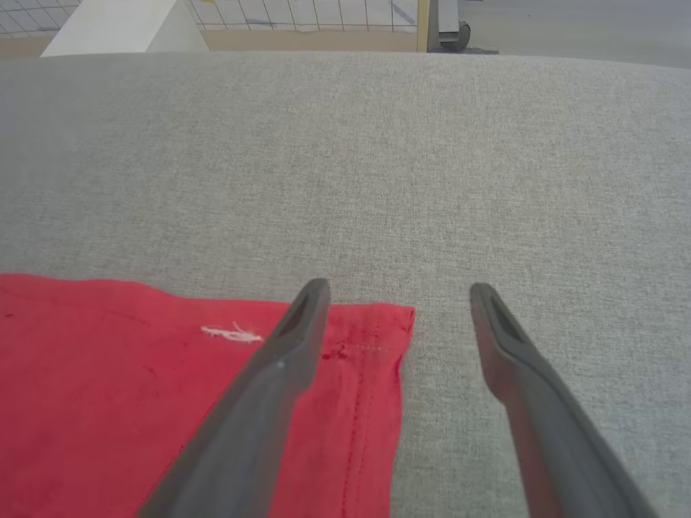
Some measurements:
[request] Compute the depth of point (200,68) in camera coordinates. Use inches. Number only.
[reply] 10.4
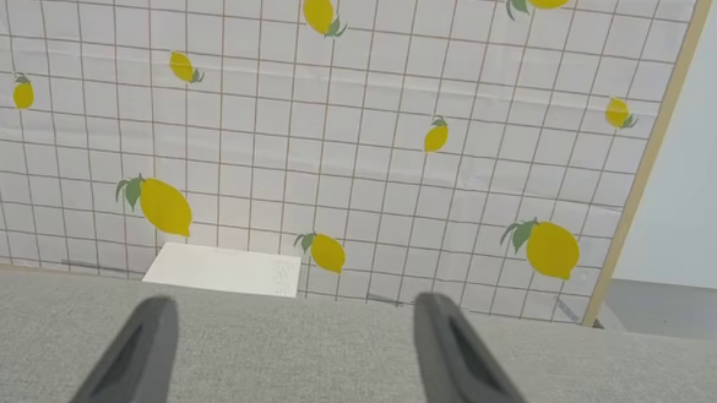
[request] Compute the depth of point (517,141) in camera coordinates. Use inches. Number only.
[reply] 34.7
